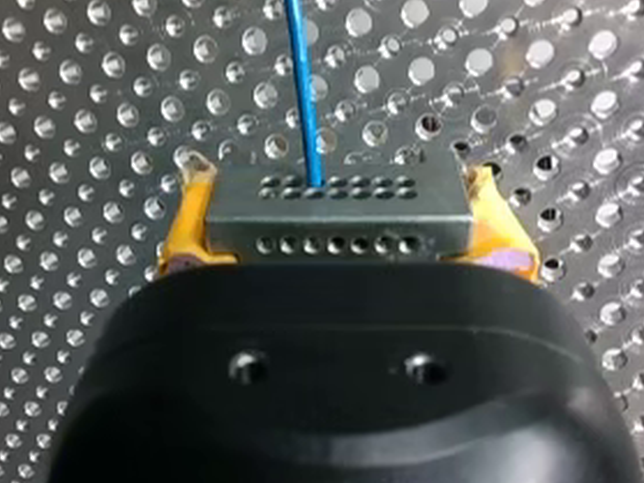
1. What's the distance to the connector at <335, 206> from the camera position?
about 114 mm
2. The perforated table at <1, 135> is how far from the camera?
about 302 mm
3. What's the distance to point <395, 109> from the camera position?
about 257 mm
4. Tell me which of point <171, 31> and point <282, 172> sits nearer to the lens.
point <282, 172>
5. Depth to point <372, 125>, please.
about 261 mm
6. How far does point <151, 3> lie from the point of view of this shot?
about 262 mm
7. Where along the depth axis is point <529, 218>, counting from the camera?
about 260 mm
